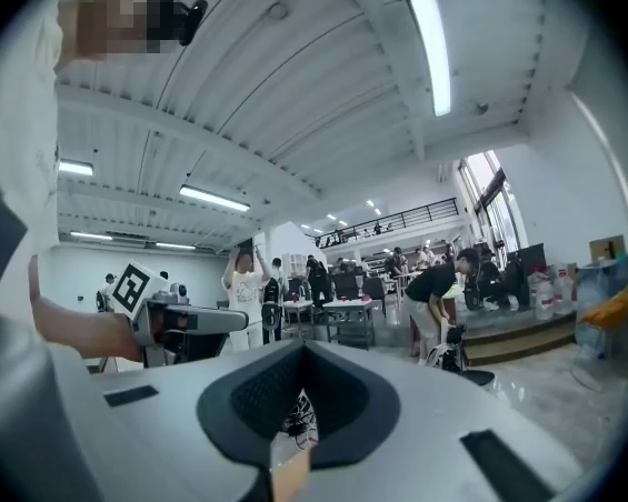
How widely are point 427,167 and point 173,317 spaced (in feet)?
10.570

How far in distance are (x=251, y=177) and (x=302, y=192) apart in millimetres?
915

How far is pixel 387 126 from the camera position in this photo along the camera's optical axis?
1.779 meters

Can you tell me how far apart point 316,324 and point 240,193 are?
3.080 m

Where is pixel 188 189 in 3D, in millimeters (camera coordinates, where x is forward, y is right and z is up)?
(1917, -1764, 881)

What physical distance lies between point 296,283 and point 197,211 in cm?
273.5

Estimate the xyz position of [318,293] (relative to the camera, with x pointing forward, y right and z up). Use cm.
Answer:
(362.4, 10.3, -94.7)

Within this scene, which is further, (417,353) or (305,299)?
(305,299)

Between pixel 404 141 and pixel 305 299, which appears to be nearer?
pixel 404 141

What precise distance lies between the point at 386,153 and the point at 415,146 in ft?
1.520

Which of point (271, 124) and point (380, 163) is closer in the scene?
point (271, 124)

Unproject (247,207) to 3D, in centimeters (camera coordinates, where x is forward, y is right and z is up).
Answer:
(278.8, -118.5, 78.9)

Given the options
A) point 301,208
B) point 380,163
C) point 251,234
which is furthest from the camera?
point 251,234

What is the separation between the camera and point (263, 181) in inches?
106.39

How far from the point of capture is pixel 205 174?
2.188m

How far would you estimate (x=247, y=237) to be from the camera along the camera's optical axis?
4530 mm

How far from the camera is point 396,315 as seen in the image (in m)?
3.002

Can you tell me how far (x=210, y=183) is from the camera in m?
2.436

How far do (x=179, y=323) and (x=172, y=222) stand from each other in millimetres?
4802

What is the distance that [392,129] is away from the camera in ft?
5.526

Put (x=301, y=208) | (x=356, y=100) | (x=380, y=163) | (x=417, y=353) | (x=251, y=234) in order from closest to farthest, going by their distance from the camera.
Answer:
(x=356, y=100)
(x=417, y=353)
(x=380, y=163)
(x=301, y=208)
(x=251, y=234)

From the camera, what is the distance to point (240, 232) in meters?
4.582

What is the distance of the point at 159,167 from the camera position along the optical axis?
170.4cm
